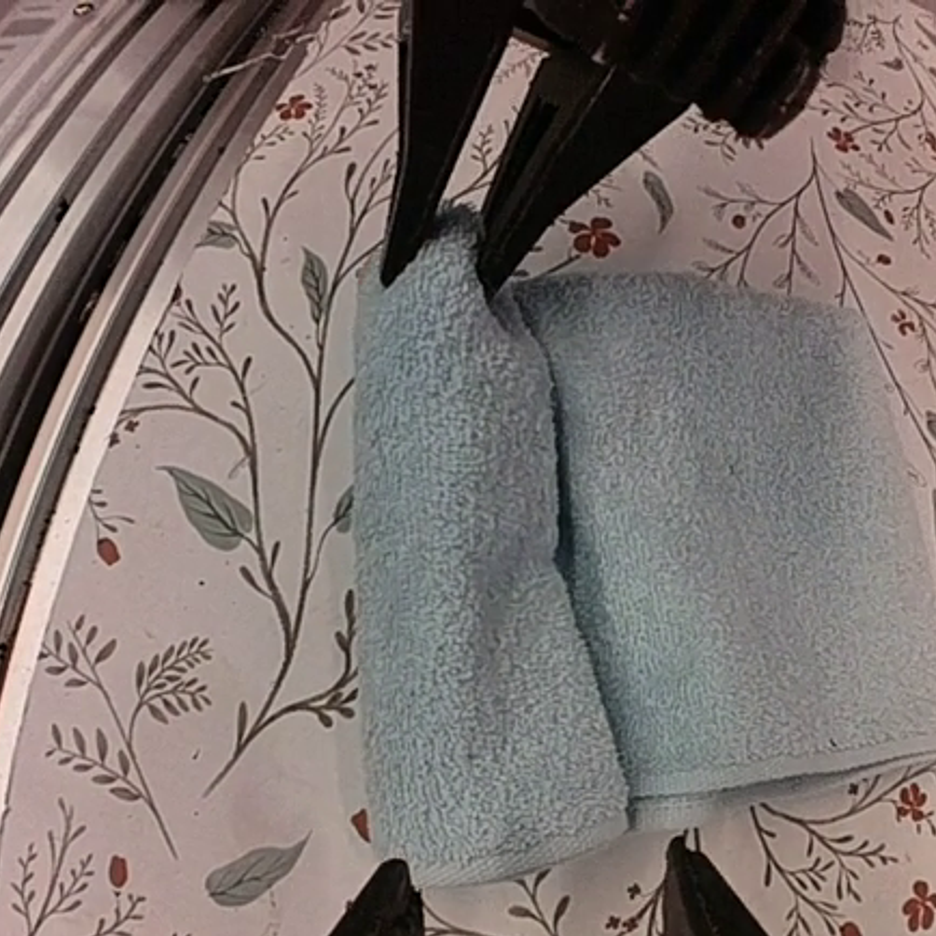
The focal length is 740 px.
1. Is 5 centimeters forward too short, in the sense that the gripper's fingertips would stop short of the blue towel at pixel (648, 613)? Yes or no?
Yes.
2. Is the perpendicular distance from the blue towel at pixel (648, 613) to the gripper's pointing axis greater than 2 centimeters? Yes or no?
Yes.
